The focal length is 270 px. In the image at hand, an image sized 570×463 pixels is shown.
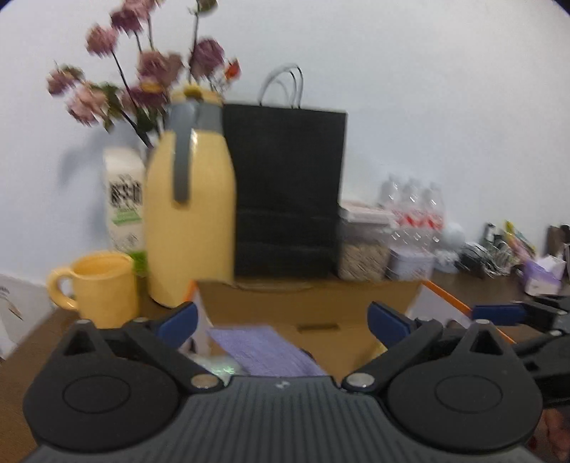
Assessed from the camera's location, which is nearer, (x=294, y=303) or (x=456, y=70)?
(x=294, y=303)

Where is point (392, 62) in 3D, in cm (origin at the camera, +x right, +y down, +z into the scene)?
(27.6, -44.4, 52.4)

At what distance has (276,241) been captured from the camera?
0.496 metres

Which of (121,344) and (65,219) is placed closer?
(121,344)

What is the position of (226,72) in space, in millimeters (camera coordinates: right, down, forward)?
(-80, -234, 318)

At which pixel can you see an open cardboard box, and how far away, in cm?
[306,303], 33.1 cm

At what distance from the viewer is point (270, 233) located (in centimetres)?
49.2

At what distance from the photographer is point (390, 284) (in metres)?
0.346

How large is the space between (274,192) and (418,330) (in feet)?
1.366

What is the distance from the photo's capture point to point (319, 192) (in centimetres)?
47.9

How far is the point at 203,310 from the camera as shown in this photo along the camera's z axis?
30.6cm

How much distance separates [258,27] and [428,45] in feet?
1.526

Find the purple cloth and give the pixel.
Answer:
(264, 351)

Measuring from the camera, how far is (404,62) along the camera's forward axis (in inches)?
20.67

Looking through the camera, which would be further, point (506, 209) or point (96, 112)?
point (506, 209)

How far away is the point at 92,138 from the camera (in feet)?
1.643

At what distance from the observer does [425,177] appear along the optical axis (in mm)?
610

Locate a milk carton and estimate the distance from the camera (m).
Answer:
(125,202), 0.394 m

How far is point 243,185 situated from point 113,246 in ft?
0.858

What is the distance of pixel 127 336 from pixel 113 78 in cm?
68.1
